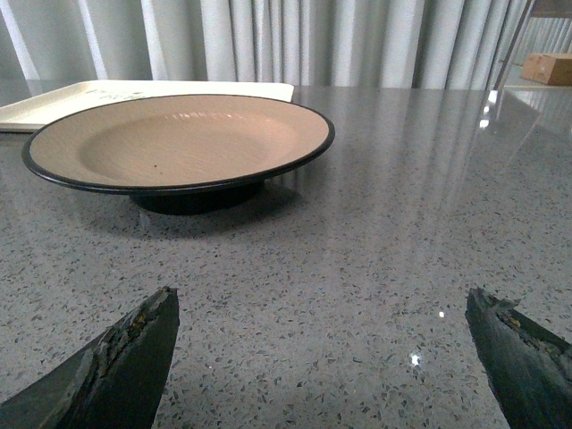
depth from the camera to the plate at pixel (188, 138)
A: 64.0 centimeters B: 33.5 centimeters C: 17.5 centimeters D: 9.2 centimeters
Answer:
B
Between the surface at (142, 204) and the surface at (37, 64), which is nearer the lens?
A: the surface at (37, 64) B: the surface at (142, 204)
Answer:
B
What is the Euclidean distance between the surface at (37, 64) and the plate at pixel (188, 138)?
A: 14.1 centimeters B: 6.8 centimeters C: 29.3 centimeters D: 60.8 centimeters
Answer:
D
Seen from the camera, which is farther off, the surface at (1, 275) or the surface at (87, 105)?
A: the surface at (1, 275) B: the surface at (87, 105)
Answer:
B
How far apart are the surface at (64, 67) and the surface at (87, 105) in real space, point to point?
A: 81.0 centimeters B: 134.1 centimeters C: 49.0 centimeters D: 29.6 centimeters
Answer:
D
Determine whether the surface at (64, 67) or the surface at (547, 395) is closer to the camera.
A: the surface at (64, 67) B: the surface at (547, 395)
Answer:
B
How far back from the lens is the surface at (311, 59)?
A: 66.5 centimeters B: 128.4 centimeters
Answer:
A
